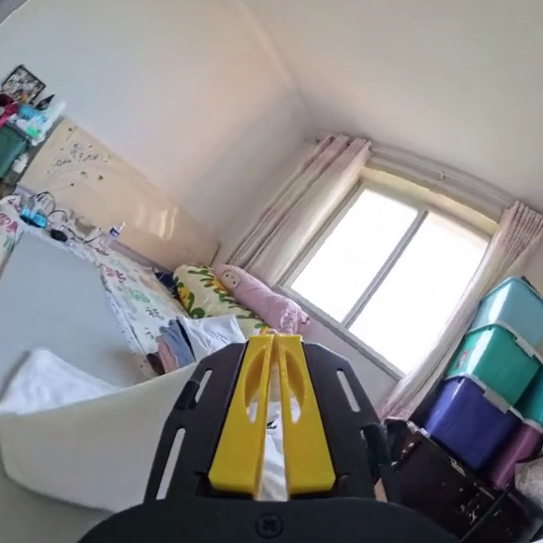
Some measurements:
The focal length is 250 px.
(1) Quick one: depth of point (306, 160)?
[a] 2.49m
[b] 1.34m
[c] 4.62m
Solution: a
(2) In this picture, how far from the camera is point (121, 253)?
[a] 1.03m
[b] 2.78m
[c] 1.69m
[d] 0.63m
Solution: c
(3) how far away is point (253, 264) from the camera in this shot
[a] 2.23m
[b] 3.33m
Solution: a
(4) Which one is more in the foreground, point (433, 370) or point (203, 401)?
[a] point (203, 401)
[b] point (433, 370)
Solution: a
(5) Depth reading at point (115, 271)?
[a] 1.26m
[b] 0.67m
[c] 2.35m
Solution: a
(6) Where along the depth axis is point (492, 350), counting from the camera?
[a] 0.82m
[b] 1.30m
Solution: a
